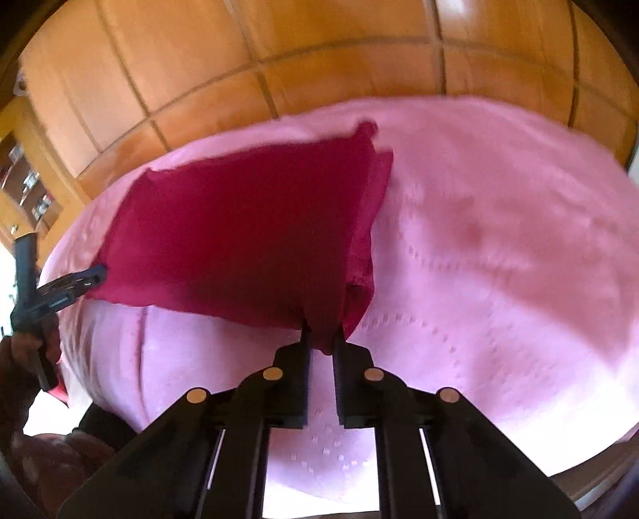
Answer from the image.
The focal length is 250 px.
Compare the depth of the surface at x=233, y=319 and the surface at x=167, y=329; which is closer to the camera?
Answer: The surface at x=233, y=319.
Compare the depth of the surface at x=137, y=110 and the surface at x=485, y=373; which is closer to the camera?
Answer: The surface at x=485, y=373.
Compare the depth of the surface at x=400, y=329 and the surface at x=136, y=247; which is closer to the camera?
Answer: The surface at x=400, y=329.
how far away is the surface at x=148, y=409 from the camera in this shot
A rough figure will do.
Answer: 15 cm.
what is distance between the surface at x=167, y=329 and the surface at x=136, y=247
A rough figure will do.
Answer: 12 cm.
